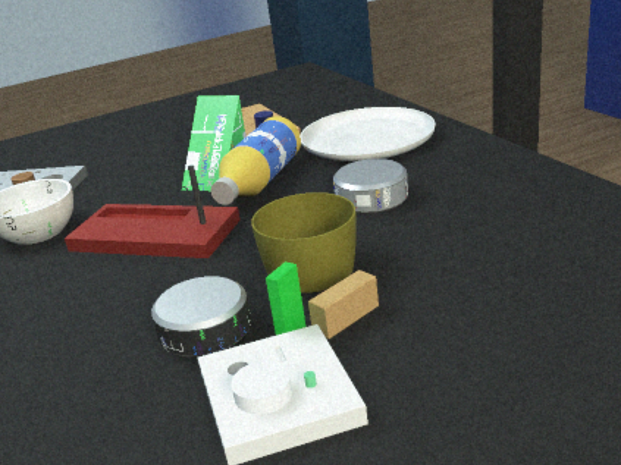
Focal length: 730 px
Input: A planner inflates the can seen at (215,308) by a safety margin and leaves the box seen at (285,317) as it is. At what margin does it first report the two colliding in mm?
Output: About 33 millimeters.
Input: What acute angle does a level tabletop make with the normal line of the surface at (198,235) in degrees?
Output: About 90°.
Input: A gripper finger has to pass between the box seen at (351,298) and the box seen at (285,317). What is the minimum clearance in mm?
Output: About 5 millimeters.
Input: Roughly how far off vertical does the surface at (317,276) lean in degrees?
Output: About 10°.
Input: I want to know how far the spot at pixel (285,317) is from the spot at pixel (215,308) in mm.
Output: About 64 millimeters.
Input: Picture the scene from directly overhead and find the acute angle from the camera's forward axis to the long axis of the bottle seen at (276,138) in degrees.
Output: About 24°.
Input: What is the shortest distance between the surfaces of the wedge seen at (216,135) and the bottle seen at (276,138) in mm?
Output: About 7 millimeters.
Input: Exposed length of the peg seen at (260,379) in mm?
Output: About 14 millimeters.
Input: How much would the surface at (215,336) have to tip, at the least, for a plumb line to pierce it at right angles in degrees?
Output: About 90°.
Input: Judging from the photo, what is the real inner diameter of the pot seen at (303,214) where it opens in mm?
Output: About 97 millimeters.
